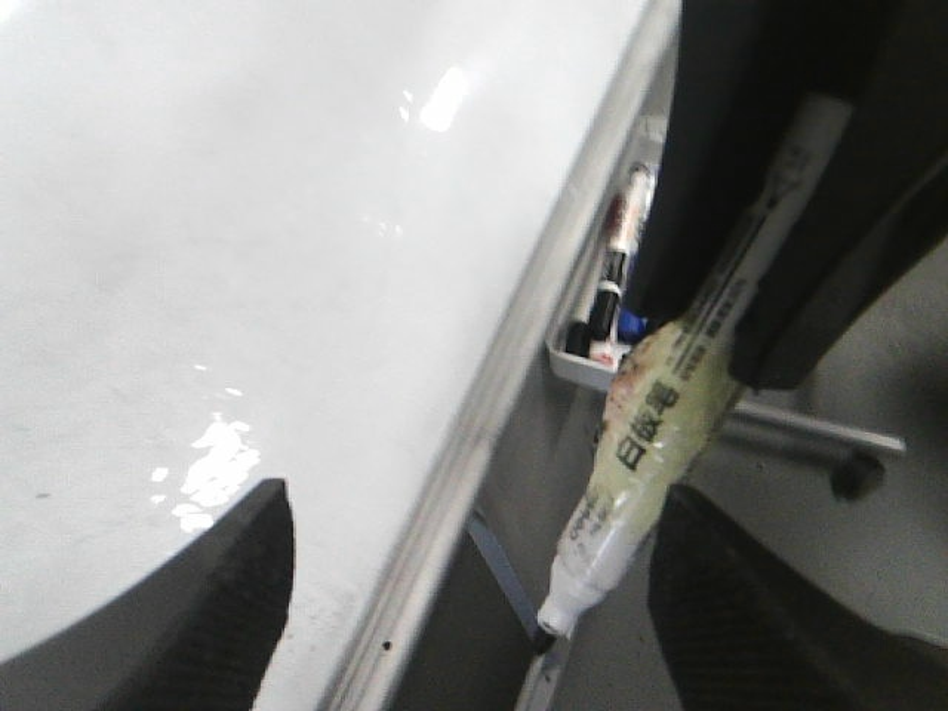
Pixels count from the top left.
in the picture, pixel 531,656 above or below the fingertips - Below
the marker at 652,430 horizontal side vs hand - Right
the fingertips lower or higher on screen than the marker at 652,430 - Lower
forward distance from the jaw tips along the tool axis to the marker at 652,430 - 2.2 cm
